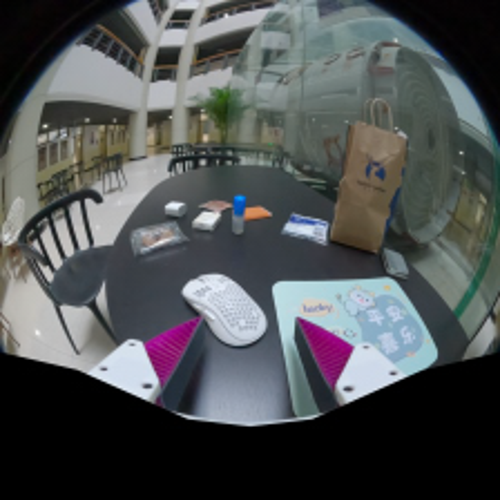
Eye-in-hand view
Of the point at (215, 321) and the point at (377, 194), the point at (215, 321) is lower.
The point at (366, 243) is 0.9 inches above the table.
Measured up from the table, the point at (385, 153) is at 9.2 inches.
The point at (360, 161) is 7.8 inches above the table.
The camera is 8.0 inches above the table.
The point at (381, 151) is 9.3 inches above the table.
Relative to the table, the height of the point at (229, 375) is 0.0 inches.
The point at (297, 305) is 0.0 inches above the table.
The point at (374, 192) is 5.6 inches above the table.
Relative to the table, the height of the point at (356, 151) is 8.5 inches.
